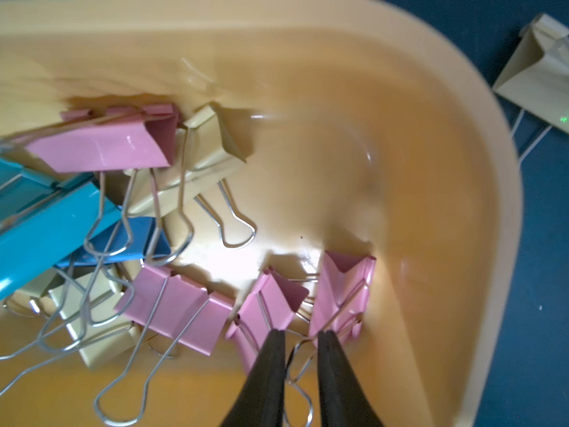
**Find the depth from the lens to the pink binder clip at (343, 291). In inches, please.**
Maybe 4.7 in.

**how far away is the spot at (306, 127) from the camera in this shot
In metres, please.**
I'd say 0.113 m.

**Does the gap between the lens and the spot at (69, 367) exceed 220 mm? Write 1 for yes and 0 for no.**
0

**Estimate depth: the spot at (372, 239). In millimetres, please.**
Roughly 125 mm from the viewpoint.

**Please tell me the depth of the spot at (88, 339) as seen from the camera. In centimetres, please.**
Looks like 14.2 cm.

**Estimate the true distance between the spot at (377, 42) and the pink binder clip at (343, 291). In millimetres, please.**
Straight line: 100 mm.

